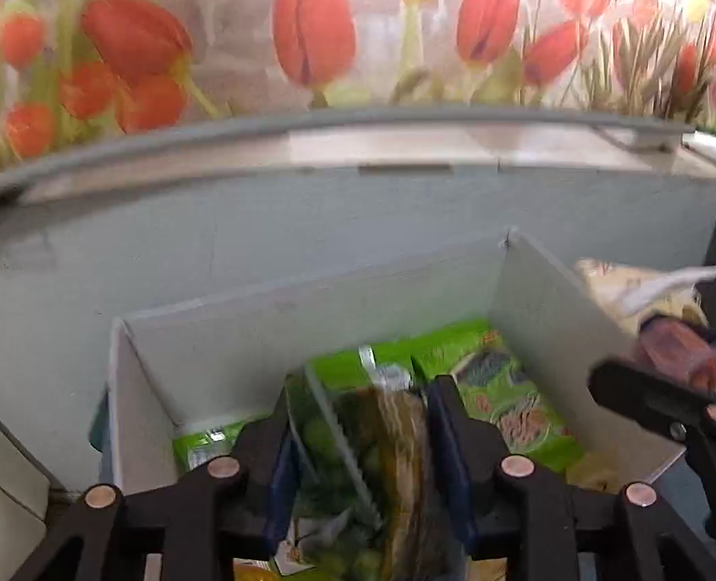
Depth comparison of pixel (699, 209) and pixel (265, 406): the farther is pixel (699, 209).
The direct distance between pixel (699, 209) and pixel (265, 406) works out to sixty-four centimetres.
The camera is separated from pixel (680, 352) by twelve centimetres.
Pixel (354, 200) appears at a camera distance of thirty-eight centimetres.
